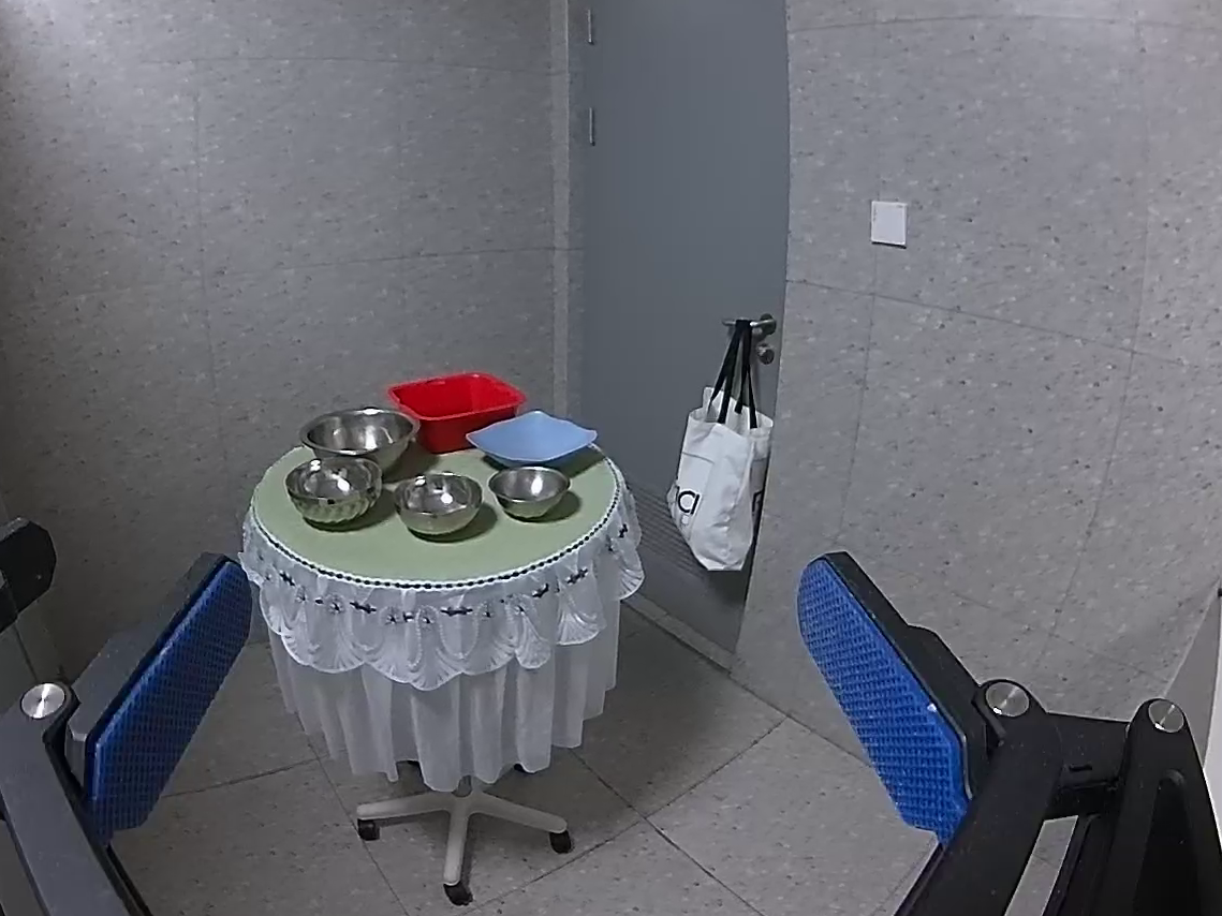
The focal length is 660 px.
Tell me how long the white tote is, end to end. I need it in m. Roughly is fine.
roughly 0.6 meters

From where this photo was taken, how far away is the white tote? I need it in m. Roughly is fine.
roughly 1.6 meters

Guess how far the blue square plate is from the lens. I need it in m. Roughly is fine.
roughly 1.1 meters

